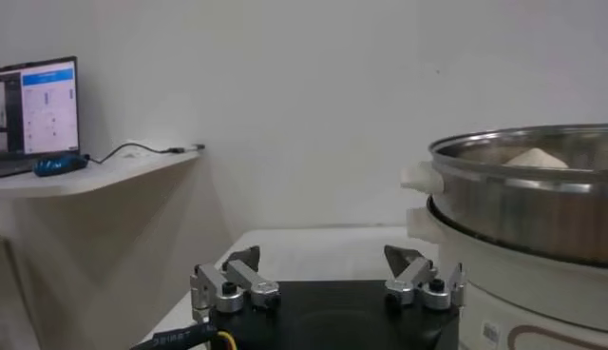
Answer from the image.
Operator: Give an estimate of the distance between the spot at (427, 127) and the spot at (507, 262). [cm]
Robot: 43.5 centimetres.
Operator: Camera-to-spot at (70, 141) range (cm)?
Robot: 76.2 centimetres.
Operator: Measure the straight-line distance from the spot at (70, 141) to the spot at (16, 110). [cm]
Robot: 19.2 centimetres.
